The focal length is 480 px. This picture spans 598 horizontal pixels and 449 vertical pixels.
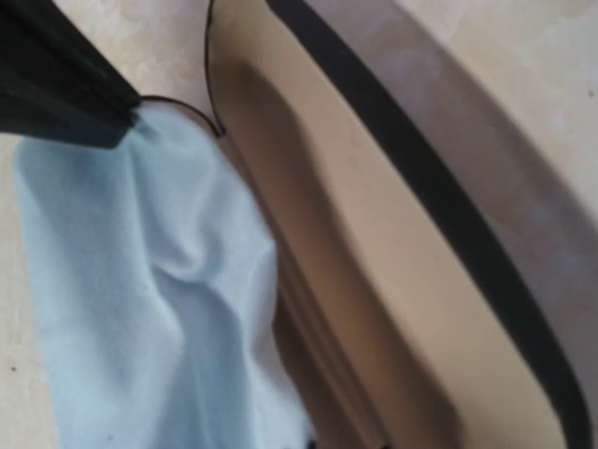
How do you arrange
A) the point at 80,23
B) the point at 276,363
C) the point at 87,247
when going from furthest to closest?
the point at 80,23 → the point at 87,247 → the point at 276,363

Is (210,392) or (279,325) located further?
(279,325)

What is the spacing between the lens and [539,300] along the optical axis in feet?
0.380

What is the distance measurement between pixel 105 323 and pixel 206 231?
34 mm

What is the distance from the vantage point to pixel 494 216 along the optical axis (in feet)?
0.411

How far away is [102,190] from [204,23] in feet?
0.328

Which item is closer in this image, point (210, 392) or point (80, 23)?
point (210, 392)

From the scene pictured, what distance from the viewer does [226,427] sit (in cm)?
10.3

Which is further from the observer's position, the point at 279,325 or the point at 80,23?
the point at 80,23

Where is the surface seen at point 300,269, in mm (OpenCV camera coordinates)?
(2, 13, 136)

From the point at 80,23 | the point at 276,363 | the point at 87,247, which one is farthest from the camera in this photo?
the point at 80,23

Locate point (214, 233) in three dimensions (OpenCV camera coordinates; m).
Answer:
(-0.020, 0.002, 0.117)

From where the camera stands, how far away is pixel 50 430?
0.178m

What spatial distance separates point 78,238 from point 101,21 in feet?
0.511

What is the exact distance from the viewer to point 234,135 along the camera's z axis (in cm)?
15.7

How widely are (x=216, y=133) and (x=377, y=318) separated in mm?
85

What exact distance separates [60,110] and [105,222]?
3.2cm

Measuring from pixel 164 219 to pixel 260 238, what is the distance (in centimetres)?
2.8

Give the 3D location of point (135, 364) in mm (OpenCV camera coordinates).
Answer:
(-37, 33, 107)

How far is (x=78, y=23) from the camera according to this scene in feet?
0.761

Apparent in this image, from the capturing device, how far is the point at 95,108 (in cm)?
11.0

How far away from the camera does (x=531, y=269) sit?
118mm

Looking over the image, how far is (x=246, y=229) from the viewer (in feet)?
0.376
